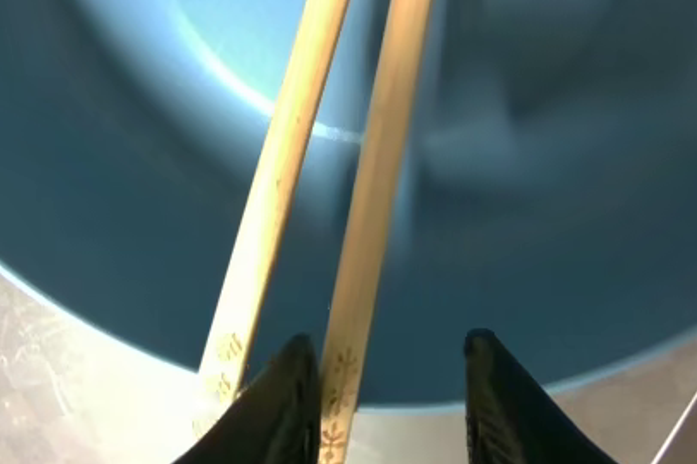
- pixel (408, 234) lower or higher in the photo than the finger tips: higher
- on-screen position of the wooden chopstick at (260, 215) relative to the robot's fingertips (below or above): above
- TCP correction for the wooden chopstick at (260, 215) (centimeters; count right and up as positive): -2, 3
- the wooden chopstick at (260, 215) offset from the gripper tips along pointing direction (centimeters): 1
